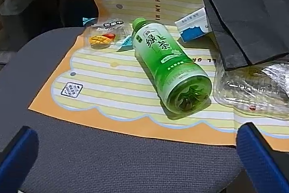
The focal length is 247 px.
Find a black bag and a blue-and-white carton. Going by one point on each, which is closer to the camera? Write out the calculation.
Black bag: pixel (266, 23), depth ≈ 34.3 cm
Blue-and-white carton: pixel (192, 25), depth ≈ 41.0 cm
Comparison: 34.3 < 41.0
Closer: black bag
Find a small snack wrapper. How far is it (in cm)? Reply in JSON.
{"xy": [104, 35], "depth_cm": 48.0}
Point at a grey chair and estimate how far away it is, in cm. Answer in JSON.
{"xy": [122, 171], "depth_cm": 27.4}
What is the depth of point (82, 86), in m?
0.39
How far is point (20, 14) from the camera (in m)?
0.85
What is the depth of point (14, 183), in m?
0.08
